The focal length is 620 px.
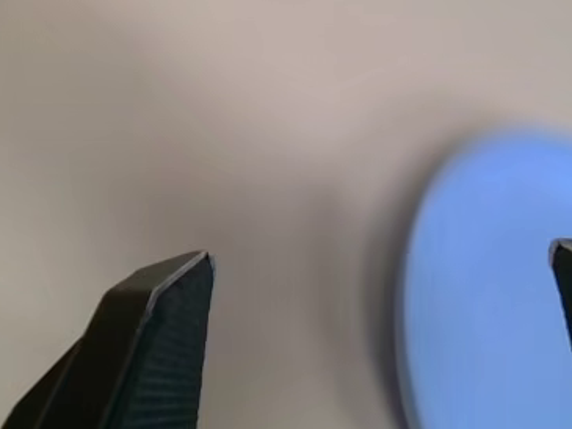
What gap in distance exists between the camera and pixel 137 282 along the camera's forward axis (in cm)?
8.4

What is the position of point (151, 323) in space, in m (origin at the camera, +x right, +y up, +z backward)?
(-0.016, -0.013, -0.073)

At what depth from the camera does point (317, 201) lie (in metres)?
0.22

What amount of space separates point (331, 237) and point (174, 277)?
13.6 cm

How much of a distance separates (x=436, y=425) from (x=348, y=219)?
0.08 metres

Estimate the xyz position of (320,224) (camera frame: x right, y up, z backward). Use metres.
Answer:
(0.012, -0.004, -0.216)

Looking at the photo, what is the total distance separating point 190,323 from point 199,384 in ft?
0.04

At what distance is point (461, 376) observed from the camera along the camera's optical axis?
205mm

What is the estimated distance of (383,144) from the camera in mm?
243

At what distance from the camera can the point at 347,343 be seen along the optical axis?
0.20 metres

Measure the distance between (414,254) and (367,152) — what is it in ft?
0.15

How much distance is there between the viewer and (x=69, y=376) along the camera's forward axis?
0.07 meters

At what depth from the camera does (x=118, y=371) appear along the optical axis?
0.07 m

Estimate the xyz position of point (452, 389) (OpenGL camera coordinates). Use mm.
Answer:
(56, -58, -202)

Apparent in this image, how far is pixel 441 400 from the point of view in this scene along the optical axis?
0.20 meters

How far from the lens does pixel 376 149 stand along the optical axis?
0.791 feet
